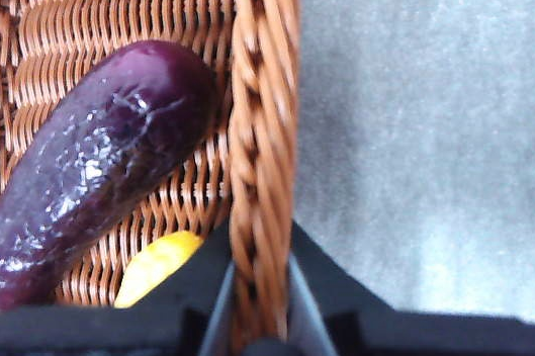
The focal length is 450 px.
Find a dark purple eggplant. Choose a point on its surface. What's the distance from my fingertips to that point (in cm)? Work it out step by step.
Where the fingertips would meet: at (264, 221), depth: about 13.4 cm
Dark purple eggplant: at (139, 113), depth: about 13.2 cm
Forward = object depth - fingertip depth = 13.2 - 13.4 = -0.2 cm
Right of the fingertips: about -3.6 cm
Down from the fingertips: about -3.2 cm
Total distance = sqrt(forward^2 + right^2 + down^2) = sqrt((-0.2)^2 + (-3.6)^2 + (-3.2)^2) = 4.8 cm
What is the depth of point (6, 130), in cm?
21.6
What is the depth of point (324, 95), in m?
0.16
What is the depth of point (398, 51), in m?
0.15
